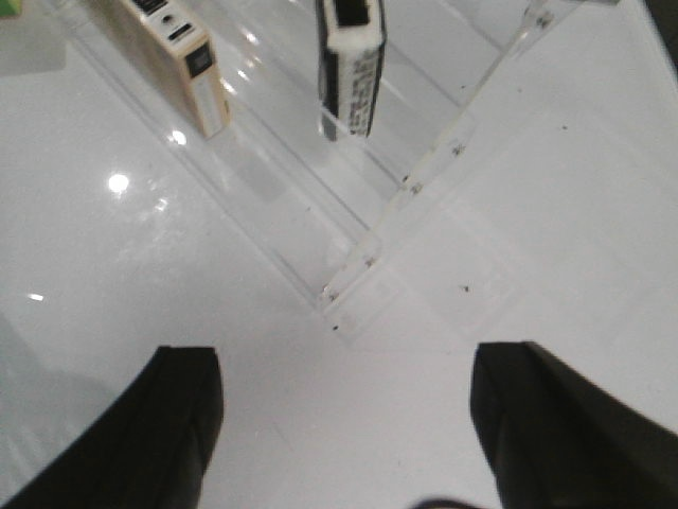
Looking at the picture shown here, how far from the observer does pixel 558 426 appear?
3.25 inches

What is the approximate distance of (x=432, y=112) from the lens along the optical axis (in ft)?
1.267

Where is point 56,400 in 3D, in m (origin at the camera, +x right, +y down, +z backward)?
(-0.163, 0.092, -0.308)

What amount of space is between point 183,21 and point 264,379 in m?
0.211

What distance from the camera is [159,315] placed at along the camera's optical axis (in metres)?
0.327

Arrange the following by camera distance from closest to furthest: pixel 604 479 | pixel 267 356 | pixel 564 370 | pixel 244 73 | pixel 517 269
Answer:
1. pixel 604 479
2. pixel 564 370
3. pixel 267 356
4. pixel 517 269
5. pixel 244 73

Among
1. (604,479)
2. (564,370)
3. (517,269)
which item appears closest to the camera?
(604,479)

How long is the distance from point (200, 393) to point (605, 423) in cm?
6.6

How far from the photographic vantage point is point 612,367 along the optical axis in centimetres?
32.9

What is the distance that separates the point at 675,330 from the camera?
1.110 feet

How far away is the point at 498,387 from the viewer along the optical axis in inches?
3.69

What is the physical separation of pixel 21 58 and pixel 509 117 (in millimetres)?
361

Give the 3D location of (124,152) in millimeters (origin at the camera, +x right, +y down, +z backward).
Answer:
(-146, -62, -364)

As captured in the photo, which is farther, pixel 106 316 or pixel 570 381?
pixel 106 316

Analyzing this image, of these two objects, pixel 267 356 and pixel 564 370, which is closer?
pixel 564 370

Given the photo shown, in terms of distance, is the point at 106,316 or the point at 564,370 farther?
the point at 106,316

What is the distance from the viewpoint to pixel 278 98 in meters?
0.383

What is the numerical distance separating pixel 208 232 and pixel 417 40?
8.65 inches

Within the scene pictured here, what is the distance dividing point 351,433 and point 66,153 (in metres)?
0.266

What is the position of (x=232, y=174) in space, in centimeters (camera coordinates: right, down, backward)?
(-7.1, -4.7, -36.1)

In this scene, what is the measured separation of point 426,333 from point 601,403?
0.250 m

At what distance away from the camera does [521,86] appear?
1.303 feet

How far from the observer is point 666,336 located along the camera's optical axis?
1.105ft
